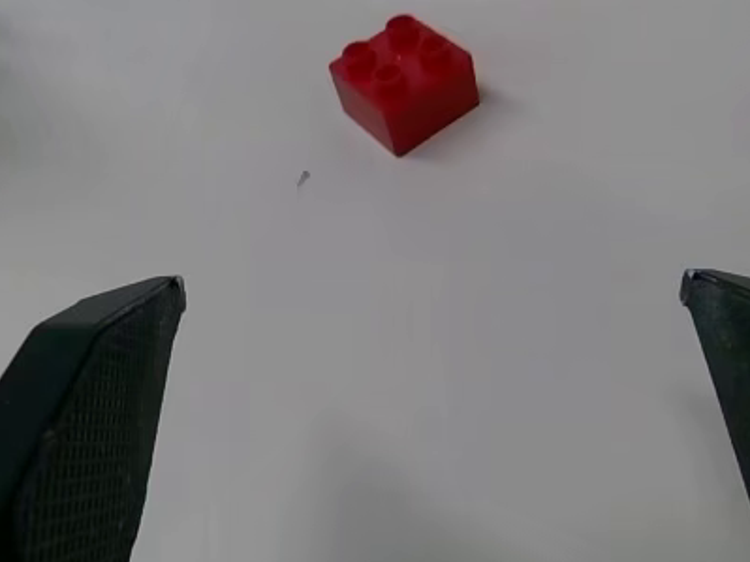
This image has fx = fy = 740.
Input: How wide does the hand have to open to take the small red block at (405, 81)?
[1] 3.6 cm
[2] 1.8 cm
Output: 1
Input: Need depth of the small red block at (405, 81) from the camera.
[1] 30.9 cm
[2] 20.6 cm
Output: 2
